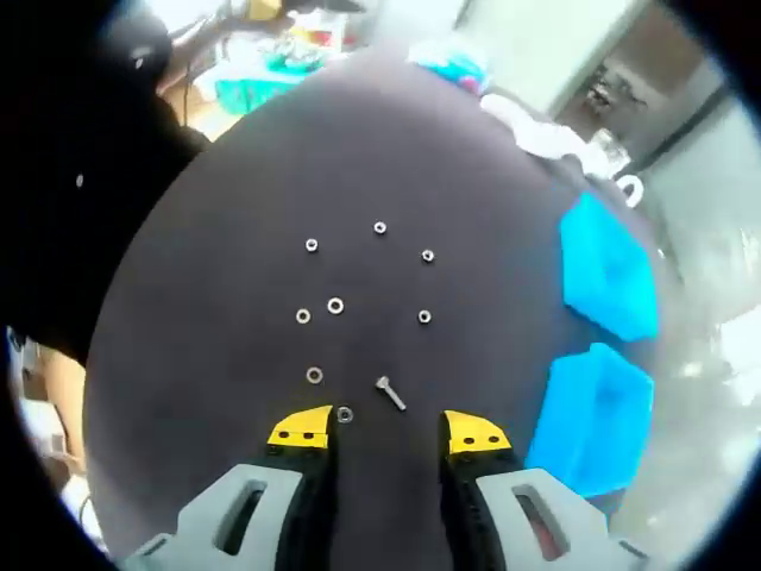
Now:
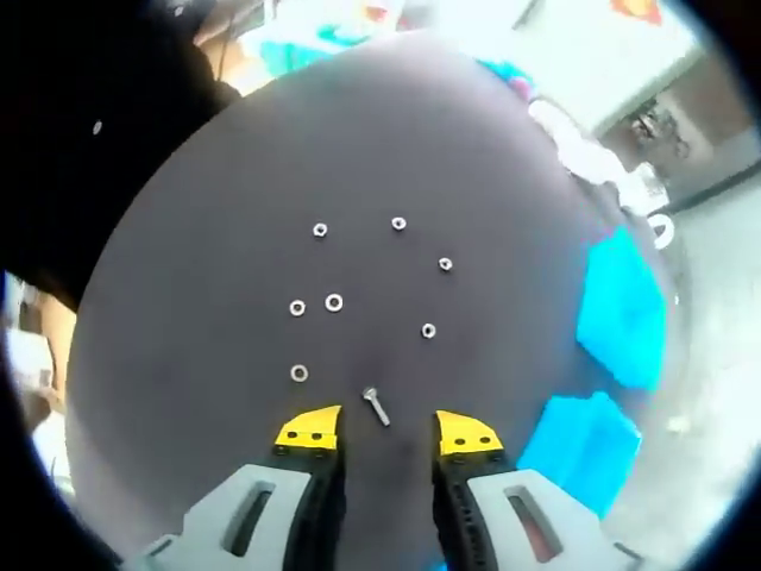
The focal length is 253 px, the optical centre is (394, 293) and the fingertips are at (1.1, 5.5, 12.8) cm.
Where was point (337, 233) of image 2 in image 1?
[327, 245]
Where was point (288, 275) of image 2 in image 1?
[289, 288]
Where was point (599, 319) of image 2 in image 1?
[583, 281]
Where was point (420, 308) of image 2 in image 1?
[413, 298]
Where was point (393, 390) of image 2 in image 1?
[402, 377]
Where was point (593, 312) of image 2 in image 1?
[576, 275]
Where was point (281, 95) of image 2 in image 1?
[253, 128]
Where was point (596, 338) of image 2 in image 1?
[584, 299]
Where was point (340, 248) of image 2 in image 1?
[332, 257]
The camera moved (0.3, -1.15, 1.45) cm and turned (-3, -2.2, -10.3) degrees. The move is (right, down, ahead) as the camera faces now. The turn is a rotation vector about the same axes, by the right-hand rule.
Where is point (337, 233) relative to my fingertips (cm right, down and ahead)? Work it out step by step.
Same point in image 1: (327, 245)
Lens distortion: small
Without the rotation = (327, 245) rotated by (3, 2.2, 10.3) degrees = (347, 221)
Parallax in y = 221 − 233 = -12 px
Pixels from centre = 221 − 293 = -72 px
Depth = (focal length × move down − pixels from centre × move ahead) ÷ parallax = (253 × (-1.15) − (-72) × 1.45) ÷ (-12) = (-290.95 − (-104.4)) ÷ (-12) = -186.55 ÷ (-12) = 15.5 cm
Right of the camera ≈ -3.7 cm
Down from the camera ≈ -3.8 cm
From the fingertips = (right, down, depth) − fingertips = (-3.7, -3.8, 15.5) − (1.1, 5.5, 12.8) = (-4.8, -9.3, 2.7) cm
Is that point where the fingertips would close? no
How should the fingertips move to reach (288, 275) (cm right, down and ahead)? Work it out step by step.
Same point in image 1: (289, 288)
Lens distortion: small
Without the rotation = (289, 288) rotated by (3, 2.2, 10.3) degrees = (303, 257)
Parallax in y = 257 − 275 = -18 px
Pixels from centre = 257 − 293 = -36 px
Depth = (focal length × move down − pixels from centre × move ahead) ÷ parallax = (253 × (-1.15) − (-36) × 1.45) ÷ (-18) = (-290.95 − (-52.2)) ÷ (-18) = -238.75 ÷ (-18) = 13.3 cm
Right of the camera ≈ -6.0 cm
Down from the camera ≈ -1.0 cm
From the fingertips = (right, down, depth) − fingertips = (-6.0, -1.0, 13.3) − (1.1, 5.5, 12.8) = (-7.1, -6.5, 0.5) cm
Is that point where the fingertips would close? no
